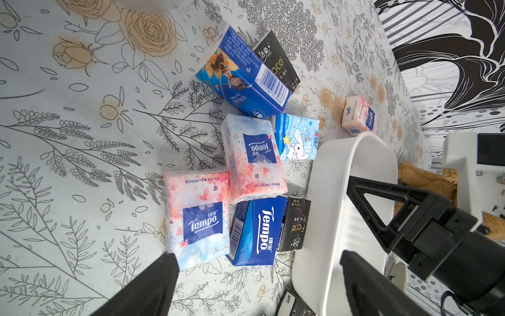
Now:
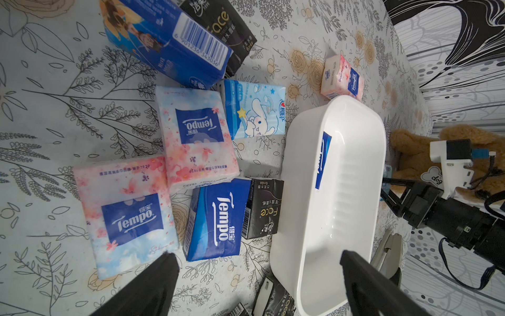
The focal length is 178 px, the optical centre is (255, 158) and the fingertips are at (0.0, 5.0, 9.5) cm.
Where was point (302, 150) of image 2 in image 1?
[330, 174]
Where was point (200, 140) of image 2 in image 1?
[261, 160]
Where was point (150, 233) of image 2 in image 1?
[212, 236]
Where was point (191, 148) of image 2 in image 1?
[255, 166]
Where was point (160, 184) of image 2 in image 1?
[225, 195]
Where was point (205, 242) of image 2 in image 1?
[249, 250]
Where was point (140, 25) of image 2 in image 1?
[235, 72]
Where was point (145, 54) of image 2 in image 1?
[224, 89]
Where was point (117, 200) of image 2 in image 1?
[194, 205]
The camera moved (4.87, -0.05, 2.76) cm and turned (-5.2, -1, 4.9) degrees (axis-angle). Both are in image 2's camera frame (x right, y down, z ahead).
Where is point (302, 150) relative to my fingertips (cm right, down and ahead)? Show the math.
In image 1: (330, 174)
Lens distortion: small
Without the rotation = (330, 174) rotated by (5.2, 1, -4.9) degrees = (334, 151)
Disparity in x = 334 - 302 = 32 px
Pixels from centre = 334 - 255 = 79 px
Depth = (focal length × move right - pixels from centre × move ahead) / disparity = (178 × 4.87 - 79 × 2.76) / 32 = (866.86 - 218.04) / 32 = 648.82 / 32 = 20.3 cm
Right of the camera = (x - centre x) × depth / focal length = (302 - 255) × 20.3 / 178 = 5.4 cm
Down from the camera = (y - centre y) × depth / focal length = (150 - 158) × 20.3 / 178 = -0.9 cm
Offset = (right, down, depth) - fingertips = (5.4, -0.9, 20.3) - (0.0, 5.0, 9.5) = (5.4, -5.9, 10.8) cm
Between the fingers? no
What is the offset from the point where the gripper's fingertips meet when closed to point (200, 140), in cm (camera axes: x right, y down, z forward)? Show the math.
In image 1: (261, 160)
Lens distortion: small
Without the rotation = (261, 160) rotated by (5.2, 1, -4.9) degrees = (264, 143)
Disparity in x = 264 - 200 = 64 px
Pixels from centre = 264 - 255 = 9 px
Depth = (focal length × move right - pixels from centre × move ahead) / disparity = (178 × 4.87 - 9 × 2.76) / 64 = (866.86 - 24.84) / 64 = 842.02 / 64 = 13.2 cm
Right of the camera = (x - centre x) × depth / focal length = (200 - 255) × 13.2 / 178 = -4.1 cm
Down from the camera = (y - centre y) × depth / focal length = (140 - 158) × 13.2 / 178 = -1.3 cm
Offset = (right, down, depth) - fingertips = (-4.1, -1.3, 13.2) - (0.0, 5.0, 9.5) = (-4.1, -6.3, 3.7) cm
Between the fingers? no
